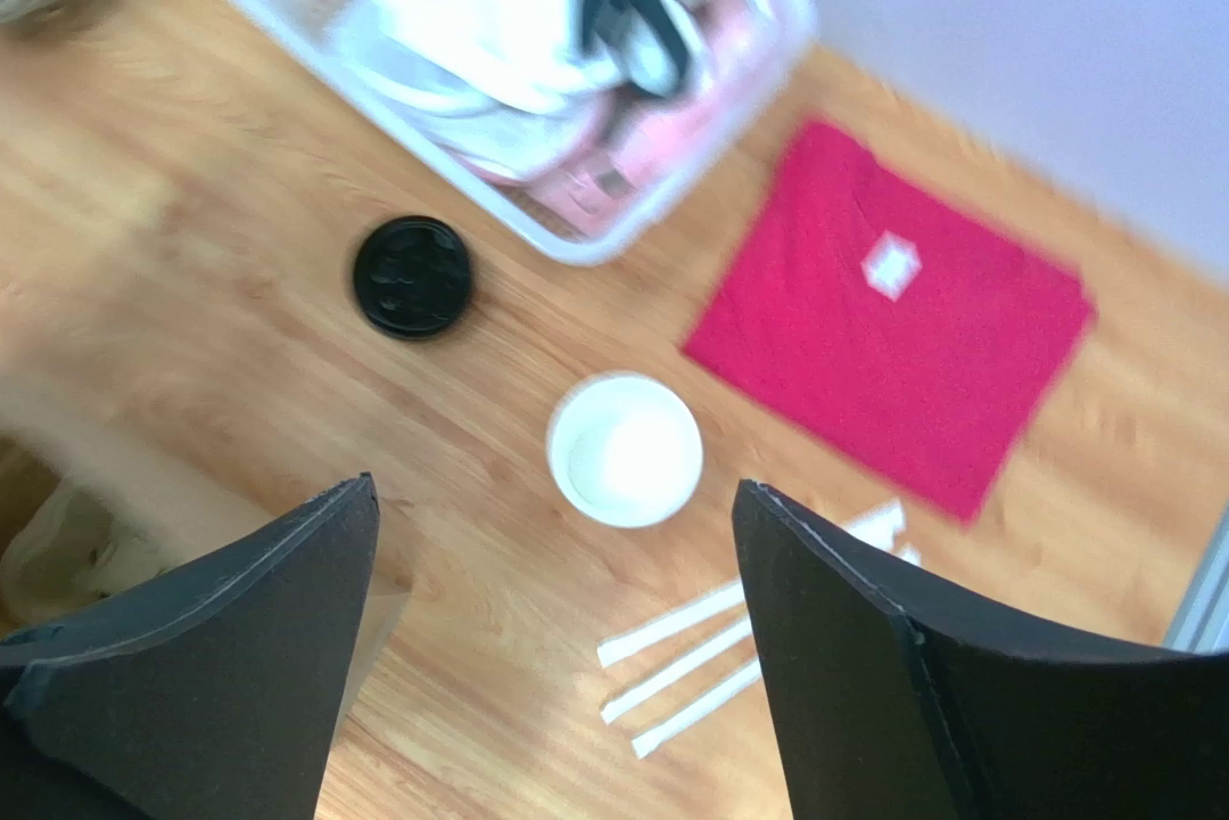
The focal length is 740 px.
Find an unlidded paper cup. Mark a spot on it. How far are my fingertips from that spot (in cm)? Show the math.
Where the fingertips would meet: at (554, 492), depth: about 14.9 cm
Unlidded paper cup: at (625, 442), depth: about 43.1 cm
Ahead = object depth - fingertip depth = 43.1 - 14.9 = 28.2 cm
Right of the fingertips: about 4.0 cm
Down from the fingertips: about 0.3 cm
Straight-line distance = sqrt(ahead^2 + right^2 + down^2) = sqrt(28.2^2 + 4.0^2 + 0.3^2) = 28.5 cm
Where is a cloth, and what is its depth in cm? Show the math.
Position in the image: (892, 322)
Opposite edges: (748, 235), (1034, 408)
Apparent span = sqrt((1034 - 748)^2 + (408 - 235)^2) = 334 px
True span: about 24.6 cm
Distance = focal length * true span / apparent span = 740 * 24.6 / 334 = 54.5 cm
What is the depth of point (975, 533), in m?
0.534
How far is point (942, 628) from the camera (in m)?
0.073
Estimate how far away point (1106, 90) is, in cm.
49.9
